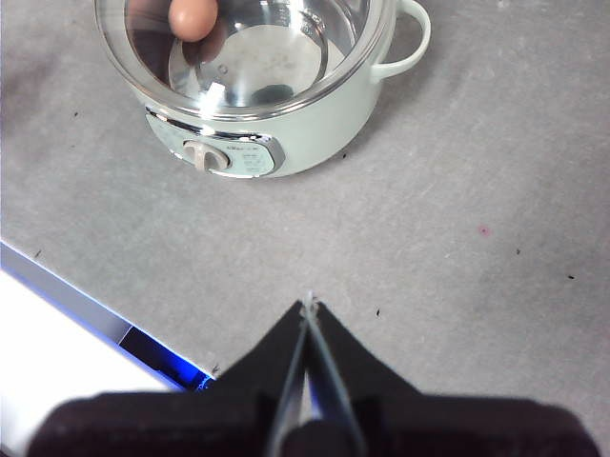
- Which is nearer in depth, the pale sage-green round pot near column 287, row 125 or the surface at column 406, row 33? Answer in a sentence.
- The pale sage-green round pot near column 287, row 125 is closer.
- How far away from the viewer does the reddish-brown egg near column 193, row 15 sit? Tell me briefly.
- 40.4 centimeters.
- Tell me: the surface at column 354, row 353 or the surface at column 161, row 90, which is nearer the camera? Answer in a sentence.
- That would be the surface at column 354, row 353.
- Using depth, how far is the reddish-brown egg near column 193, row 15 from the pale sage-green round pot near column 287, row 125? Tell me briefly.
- ~16.7 centimeters
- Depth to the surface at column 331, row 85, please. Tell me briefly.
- Looks like 32.1 centimeters.
